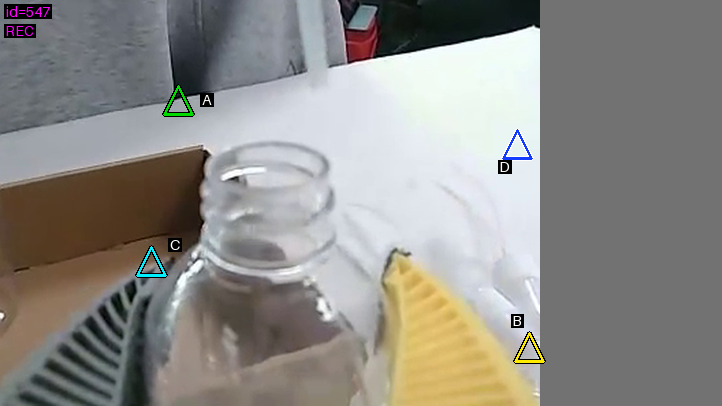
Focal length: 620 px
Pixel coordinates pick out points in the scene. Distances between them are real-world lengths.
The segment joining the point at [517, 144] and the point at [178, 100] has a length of 10 in.
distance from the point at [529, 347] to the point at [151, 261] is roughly 7 in
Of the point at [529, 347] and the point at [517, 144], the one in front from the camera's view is the point at [529, 347].
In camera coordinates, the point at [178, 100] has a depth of 20 in.
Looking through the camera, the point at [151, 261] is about 13 in away.
